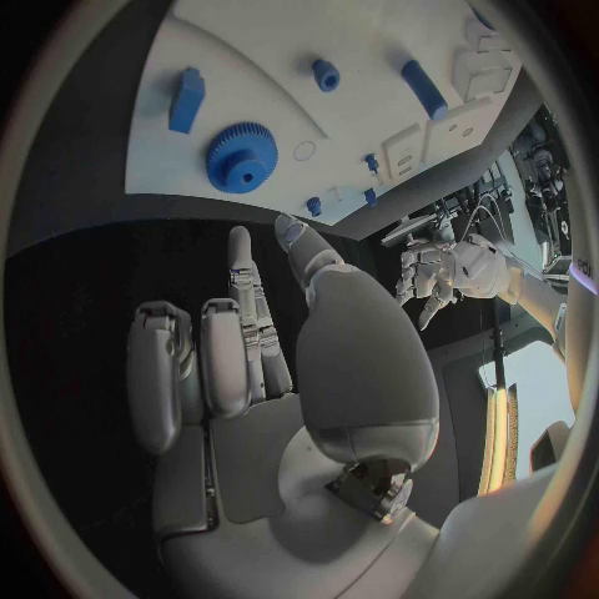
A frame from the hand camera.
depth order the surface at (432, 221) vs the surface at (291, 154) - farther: the surface at (432, 221)
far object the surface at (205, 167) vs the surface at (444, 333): the surface at (444, 333)
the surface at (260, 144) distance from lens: 10.9 centimetres
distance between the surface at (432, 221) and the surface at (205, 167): 190.1 centimetres
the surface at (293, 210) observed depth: 25.8 centimetres
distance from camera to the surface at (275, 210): 23.8 centimetres
